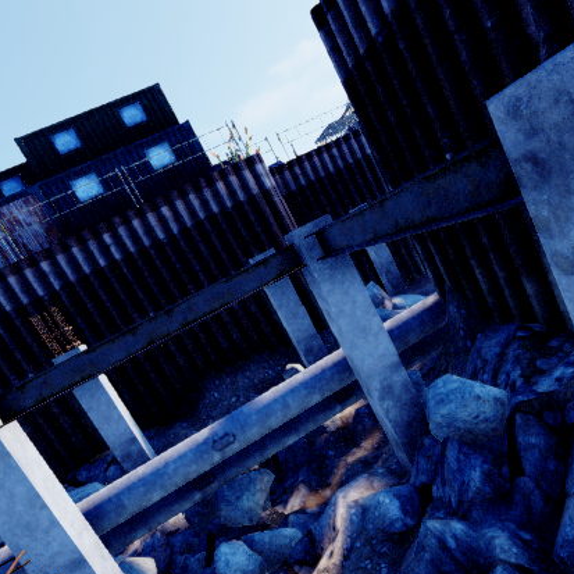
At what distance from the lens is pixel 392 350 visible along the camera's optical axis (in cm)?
658

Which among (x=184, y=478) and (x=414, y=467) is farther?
(x=184, y=478)

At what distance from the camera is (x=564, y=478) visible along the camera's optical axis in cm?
407

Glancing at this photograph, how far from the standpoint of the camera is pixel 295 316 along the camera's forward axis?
449 inches

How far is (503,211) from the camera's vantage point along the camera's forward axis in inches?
228

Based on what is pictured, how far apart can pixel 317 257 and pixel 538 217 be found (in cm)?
444

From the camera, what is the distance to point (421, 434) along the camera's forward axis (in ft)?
21.6

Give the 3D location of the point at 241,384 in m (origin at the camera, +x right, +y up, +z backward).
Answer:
(-1.48, -3.32, -15.02)

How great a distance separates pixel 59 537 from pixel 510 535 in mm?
5410

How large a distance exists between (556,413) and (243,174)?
43.6ft

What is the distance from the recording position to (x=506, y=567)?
3805 mm

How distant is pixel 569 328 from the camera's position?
5.54 metres

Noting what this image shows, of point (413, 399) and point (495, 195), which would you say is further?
point (413, 399)

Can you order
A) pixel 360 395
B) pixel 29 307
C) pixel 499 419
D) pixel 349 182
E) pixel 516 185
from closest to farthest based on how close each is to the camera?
1. pixel 516 185
2. pixel 499 419
3. pixel 360 395
4. pixel 29 307
5. pixel 349 182

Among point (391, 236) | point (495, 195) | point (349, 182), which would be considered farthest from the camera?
point (349, 182)

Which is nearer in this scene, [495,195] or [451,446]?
[495,195]

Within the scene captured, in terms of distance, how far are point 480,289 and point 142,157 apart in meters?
14.4

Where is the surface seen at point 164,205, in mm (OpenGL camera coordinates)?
(-3942, 2643, -15490)

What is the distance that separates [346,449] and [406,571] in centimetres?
496

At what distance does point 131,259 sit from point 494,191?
46.5 ft

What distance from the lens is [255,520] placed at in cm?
863

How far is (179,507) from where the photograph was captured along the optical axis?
8.49m

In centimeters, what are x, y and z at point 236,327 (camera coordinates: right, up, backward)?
(-169, -148, -1593)
